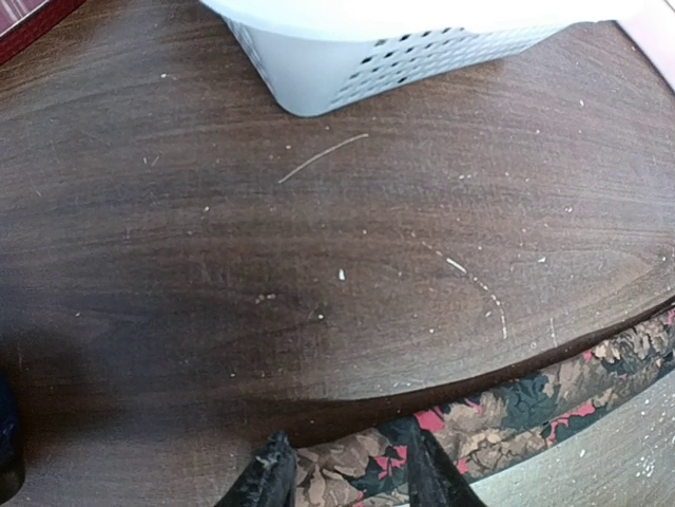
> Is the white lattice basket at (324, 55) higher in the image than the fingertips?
Yes.
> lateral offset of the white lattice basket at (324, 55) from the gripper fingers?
Left by 1.0 cm.
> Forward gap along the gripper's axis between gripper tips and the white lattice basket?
Approx. 6.0 cm.
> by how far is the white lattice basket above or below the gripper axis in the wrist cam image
Up by 10.5 cm.
